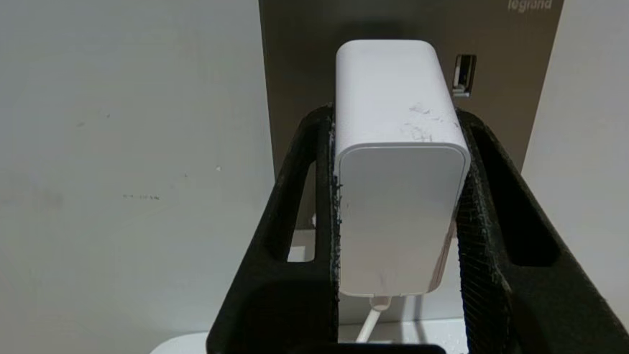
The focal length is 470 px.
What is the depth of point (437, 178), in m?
0.11
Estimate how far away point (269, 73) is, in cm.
14.4
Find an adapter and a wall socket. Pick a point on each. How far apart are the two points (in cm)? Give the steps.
Adapter: at (398, 165), depth ≈ 11.1 cm
Wall socket: at (293, 21), depth ≈ 13.6 cm
Offset in the image plane ≈ 5.0 cm
Depth offset = 13.6 − 11.1 = 2.5 cm
Distance = √(offset in the image plane² + depth offset²) = √(5.0² + 2.5²) = 5.6 cm
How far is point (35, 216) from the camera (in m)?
0.18
